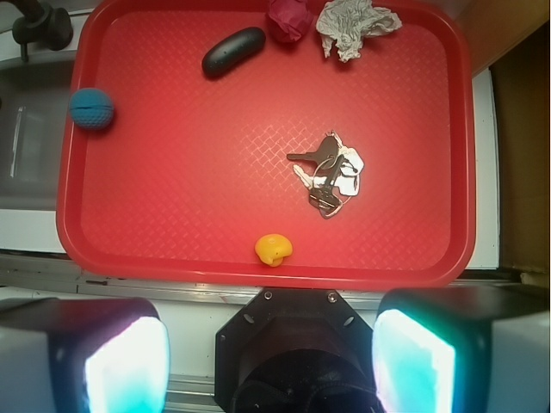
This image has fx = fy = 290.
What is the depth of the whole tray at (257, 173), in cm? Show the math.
True size ~ 41.5 cm
Edges: (64, 145), (473, 145)
Size in pixels = 473 - 64 = 409 px
Distance from the camera = focal length * true size / size in pixels = 290 * 41.5 / 409 = 29.4 cm
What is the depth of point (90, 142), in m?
0.292
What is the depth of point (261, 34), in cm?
27.9
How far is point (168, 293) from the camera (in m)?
0.284
